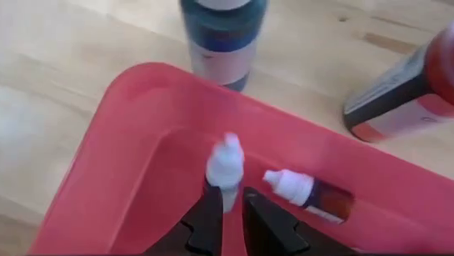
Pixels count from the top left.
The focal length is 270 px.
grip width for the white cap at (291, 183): 1.5 centimeters.
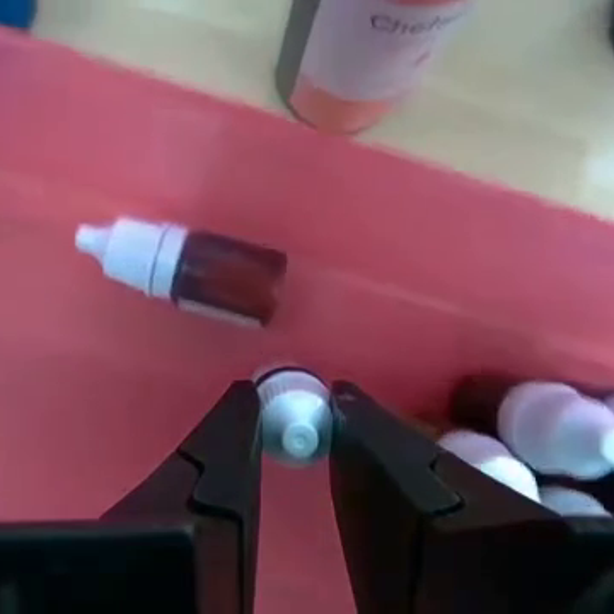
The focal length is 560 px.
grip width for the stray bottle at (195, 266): 1.6 centimeters.
